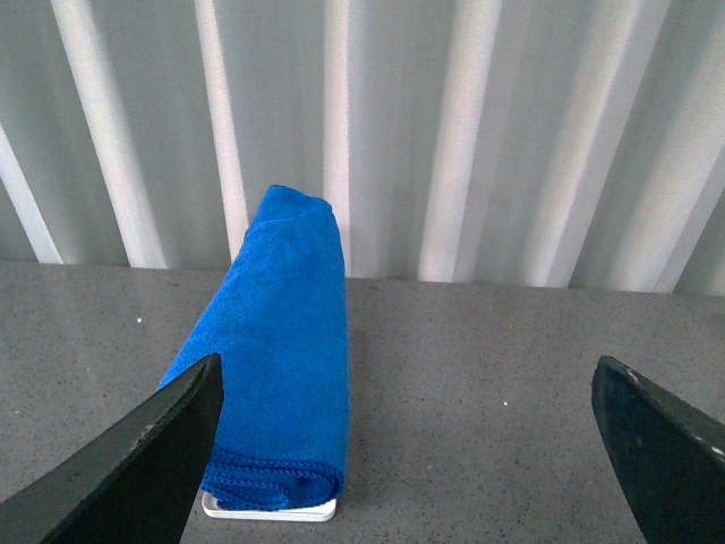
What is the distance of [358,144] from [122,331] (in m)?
0.373

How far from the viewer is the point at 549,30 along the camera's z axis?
0.516 meters

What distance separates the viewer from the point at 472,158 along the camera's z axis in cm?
57.7

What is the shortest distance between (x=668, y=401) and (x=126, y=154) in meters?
0.639

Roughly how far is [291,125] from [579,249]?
44.6 centimetres

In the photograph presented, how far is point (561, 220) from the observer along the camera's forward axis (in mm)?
619

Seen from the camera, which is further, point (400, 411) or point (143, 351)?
point (143, 351)

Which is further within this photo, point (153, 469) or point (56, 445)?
point (56, 445)

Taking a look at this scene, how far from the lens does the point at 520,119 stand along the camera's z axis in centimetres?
57.4

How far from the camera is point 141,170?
595mm

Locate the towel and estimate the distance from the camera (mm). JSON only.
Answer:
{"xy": [278, 340], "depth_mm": 332}

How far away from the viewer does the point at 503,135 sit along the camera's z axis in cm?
57.9

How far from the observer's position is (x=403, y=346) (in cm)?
55.2

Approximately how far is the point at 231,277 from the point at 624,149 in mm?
527

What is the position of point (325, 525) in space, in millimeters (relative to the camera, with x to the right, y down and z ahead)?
(-29, 197, 359)

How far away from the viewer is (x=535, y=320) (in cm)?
61.4

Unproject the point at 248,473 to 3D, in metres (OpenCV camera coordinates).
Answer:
(-0.068, 0.117, 0.270)

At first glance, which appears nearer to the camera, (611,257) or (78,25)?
(78,25)
